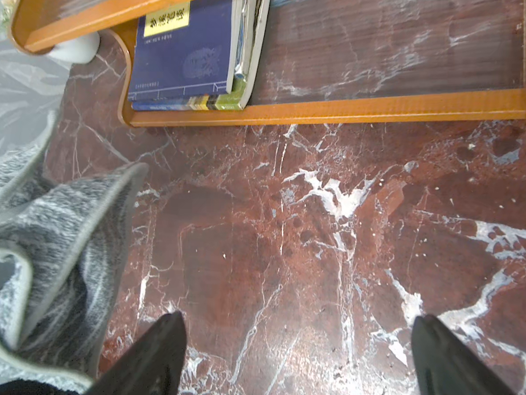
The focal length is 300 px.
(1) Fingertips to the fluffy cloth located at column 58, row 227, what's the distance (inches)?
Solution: 8.2 inches.
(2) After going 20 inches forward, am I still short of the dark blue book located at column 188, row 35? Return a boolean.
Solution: False
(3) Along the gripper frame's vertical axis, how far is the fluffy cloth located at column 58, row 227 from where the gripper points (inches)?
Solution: Down by 2.0 inches.
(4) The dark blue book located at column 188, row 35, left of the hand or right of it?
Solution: Left.
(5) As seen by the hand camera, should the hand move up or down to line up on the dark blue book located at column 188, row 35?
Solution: Up.
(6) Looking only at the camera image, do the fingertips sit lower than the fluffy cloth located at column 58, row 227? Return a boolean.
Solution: True.
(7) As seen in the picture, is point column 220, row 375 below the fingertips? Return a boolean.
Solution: True.
